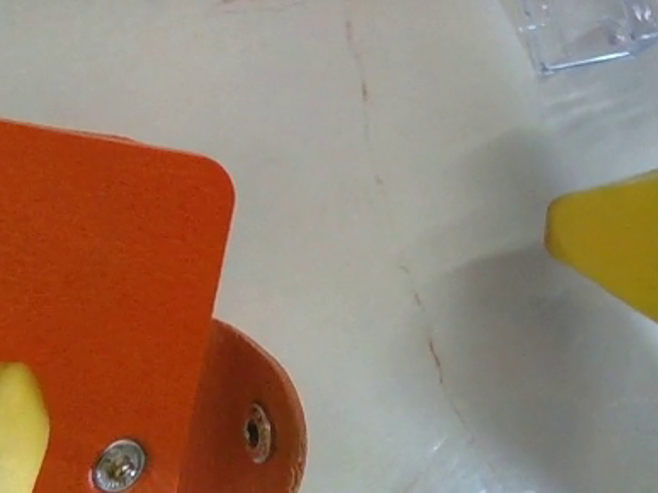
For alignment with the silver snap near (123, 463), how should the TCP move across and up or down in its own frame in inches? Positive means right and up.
(-1.5, -0.6)
